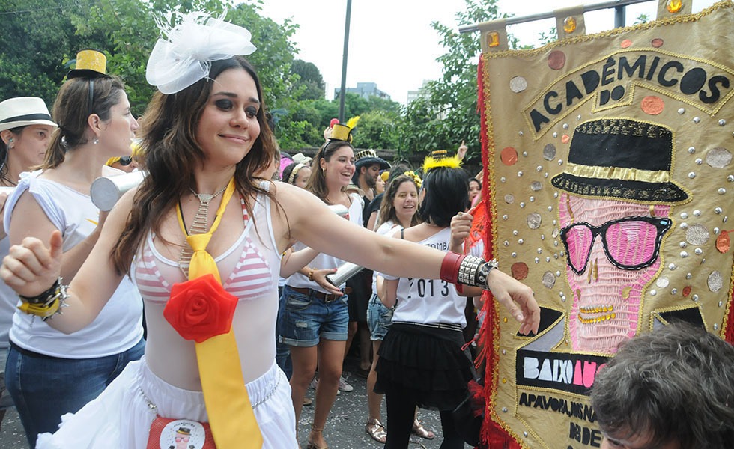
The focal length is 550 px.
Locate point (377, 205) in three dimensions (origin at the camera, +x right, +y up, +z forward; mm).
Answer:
(99, 188, 5363)

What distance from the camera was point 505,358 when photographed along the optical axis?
2.13m

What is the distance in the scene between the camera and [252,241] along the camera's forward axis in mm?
1615

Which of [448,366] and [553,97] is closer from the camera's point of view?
[553,97]

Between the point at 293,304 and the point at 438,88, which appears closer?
the point at 293,304

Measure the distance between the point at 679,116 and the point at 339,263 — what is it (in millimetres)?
2556

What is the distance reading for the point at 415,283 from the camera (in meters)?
3.17

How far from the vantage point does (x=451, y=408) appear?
2.98m

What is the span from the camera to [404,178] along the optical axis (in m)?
4.23

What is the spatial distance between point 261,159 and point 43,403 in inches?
52.3

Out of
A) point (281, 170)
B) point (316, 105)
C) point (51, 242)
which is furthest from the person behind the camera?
point (316, 105)

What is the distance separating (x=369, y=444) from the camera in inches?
153

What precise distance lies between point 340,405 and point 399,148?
214 inches

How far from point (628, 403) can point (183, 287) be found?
1066 millimetres

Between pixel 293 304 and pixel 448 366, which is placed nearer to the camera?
pixel 448 366

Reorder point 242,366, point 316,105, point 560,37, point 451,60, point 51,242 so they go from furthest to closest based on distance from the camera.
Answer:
point 316,105 > point 451,60 > point 560,37 > point 242,366 > point 51,242

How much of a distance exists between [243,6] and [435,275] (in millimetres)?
9472

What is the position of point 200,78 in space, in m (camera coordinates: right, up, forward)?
(-0.50, 0.44, 1.64)

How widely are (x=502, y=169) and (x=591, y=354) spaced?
2.42 ft

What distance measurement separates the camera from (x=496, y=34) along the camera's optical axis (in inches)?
80.5

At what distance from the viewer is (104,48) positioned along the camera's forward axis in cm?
1510

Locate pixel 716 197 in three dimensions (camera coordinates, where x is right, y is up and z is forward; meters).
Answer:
(1.05, 0.08, 1.65)

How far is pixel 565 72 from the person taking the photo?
192 cm
